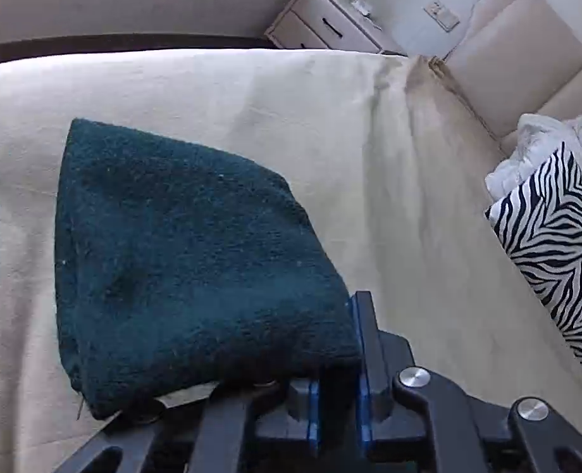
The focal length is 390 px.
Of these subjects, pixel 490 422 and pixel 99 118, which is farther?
pixel 99 118

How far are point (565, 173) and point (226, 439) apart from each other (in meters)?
0.835

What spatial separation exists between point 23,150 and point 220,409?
0.185 metres

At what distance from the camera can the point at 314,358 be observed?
82 millimetres

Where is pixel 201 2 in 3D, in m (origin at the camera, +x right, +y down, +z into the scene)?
(-0.343, -0.818, 1.175)

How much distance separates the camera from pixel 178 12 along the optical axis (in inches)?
45.39

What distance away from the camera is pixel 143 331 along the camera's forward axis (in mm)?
74

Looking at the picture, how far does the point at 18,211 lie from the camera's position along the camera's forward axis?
15.6 centimetres

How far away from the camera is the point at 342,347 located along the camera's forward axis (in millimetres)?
84

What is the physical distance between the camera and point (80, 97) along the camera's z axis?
0.712 ft

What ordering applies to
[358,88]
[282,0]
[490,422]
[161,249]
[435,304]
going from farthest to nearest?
[282,0]
[358,88]
[435,304]
[161,249]
[490,422]

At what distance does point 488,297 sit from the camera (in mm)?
467

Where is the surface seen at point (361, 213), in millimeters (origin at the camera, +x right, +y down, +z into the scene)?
(65, -21, 355)

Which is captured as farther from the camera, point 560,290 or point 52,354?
point 560,290

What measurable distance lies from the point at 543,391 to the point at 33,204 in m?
0.593

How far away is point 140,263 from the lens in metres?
0.082

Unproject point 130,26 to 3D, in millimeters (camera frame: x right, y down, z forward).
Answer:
(-546, -661, 1051)

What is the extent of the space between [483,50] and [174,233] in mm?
1717

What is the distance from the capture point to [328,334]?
0.085m

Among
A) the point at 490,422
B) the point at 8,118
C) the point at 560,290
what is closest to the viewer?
the point at 490,422

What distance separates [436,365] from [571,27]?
175.4 centimetres

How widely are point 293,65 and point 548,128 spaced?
2.558 ft

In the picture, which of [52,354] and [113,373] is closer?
[113,373]
